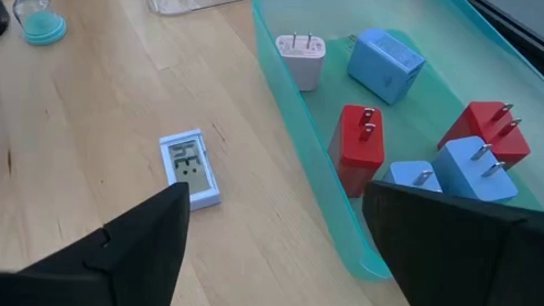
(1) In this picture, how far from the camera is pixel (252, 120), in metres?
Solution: That's 0.320 metres.
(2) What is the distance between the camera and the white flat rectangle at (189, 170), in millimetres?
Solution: The depth is 276 millimetres.
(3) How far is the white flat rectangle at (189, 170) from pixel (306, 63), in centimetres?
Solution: The distance is about 13.4 centimetres.
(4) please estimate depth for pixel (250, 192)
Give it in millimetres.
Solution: Somewhere near 282 millimetres.
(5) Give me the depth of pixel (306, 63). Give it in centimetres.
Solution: 30.7 centimetres.
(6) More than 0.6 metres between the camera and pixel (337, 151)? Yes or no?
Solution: No
